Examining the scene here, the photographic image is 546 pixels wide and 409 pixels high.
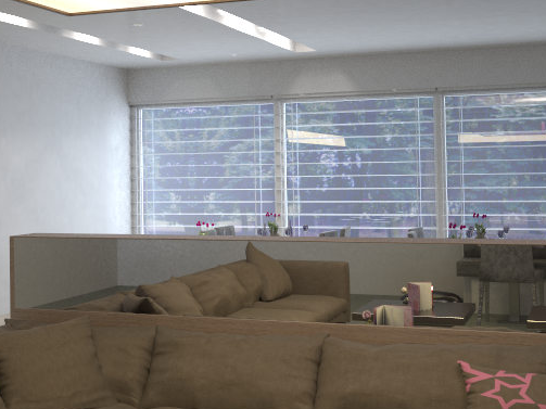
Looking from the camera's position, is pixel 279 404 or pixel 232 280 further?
pixel 232 280

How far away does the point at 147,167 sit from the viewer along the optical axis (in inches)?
444

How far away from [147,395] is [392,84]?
277 inches

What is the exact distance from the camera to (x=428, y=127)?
1029 cm

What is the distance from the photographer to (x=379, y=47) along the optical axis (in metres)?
9.66

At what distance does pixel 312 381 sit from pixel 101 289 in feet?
3.54

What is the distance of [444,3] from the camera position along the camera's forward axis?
7.18 meters

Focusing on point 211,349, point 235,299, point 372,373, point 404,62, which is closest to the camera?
point 372,373

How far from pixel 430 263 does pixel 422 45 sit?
6208 mm

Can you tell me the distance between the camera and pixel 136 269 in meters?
4.07

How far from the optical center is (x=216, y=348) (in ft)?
12.0

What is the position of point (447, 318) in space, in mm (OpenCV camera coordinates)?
(645, 420, 3694)

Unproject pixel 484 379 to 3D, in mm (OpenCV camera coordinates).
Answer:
(688, 569, 3279)

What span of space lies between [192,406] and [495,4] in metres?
4.74

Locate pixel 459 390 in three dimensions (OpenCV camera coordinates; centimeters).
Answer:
(62, 62, 334)

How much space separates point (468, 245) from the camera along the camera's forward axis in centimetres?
366

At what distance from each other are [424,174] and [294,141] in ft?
4.79

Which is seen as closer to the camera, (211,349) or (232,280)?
(211,349)

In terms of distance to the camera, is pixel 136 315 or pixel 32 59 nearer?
pixel 136 315

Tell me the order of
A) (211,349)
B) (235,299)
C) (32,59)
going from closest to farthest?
(211,349) < (235,299) < (32,59)

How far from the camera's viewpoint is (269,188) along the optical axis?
10834mm

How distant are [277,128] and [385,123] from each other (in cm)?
119

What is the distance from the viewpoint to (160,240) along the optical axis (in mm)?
4031
